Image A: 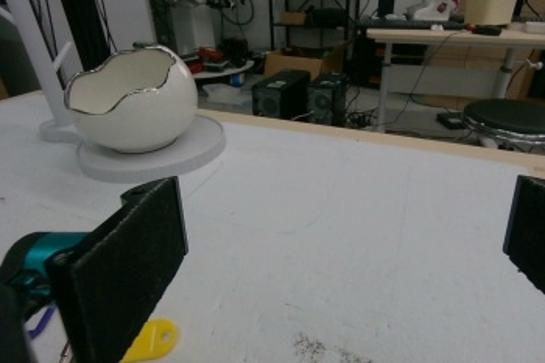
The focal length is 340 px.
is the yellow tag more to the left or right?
left

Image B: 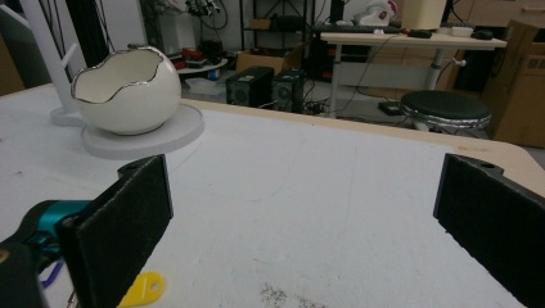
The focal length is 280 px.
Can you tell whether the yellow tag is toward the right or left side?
left

